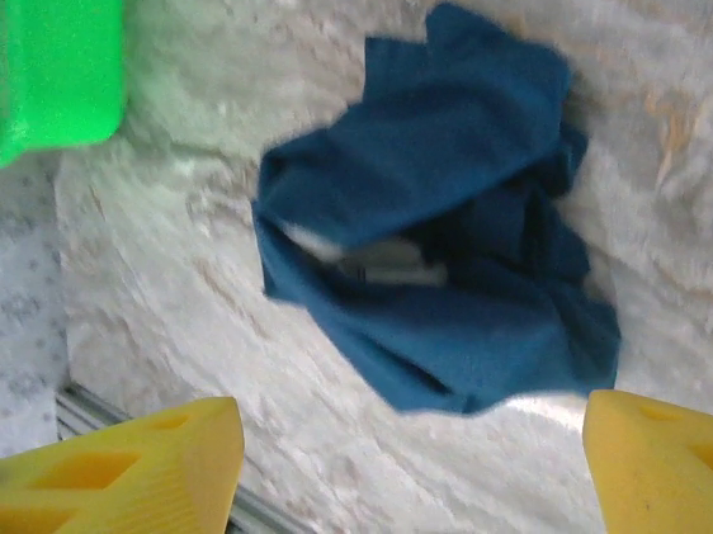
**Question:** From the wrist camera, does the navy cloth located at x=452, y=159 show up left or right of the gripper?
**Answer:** right

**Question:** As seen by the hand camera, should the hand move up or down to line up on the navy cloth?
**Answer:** up

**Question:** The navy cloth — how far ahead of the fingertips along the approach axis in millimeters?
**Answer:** 130 millimeters

